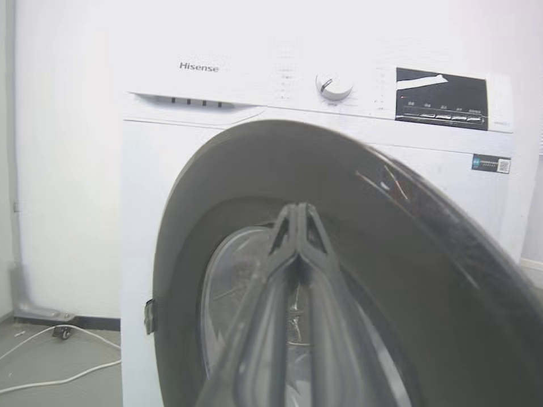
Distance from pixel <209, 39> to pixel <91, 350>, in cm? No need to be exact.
Best guess: 110 cm.

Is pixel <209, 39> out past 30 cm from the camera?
Yes.

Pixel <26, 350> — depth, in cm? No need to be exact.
About 99 cm from the camera.

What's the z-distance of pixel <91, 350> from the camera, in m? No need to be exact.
That's 1.02 m.

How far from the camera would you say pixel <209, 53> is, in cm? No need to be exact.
Pixel <209, 53> sits about 41 cm away.

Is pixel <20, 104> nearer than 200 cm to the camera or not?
Yes.

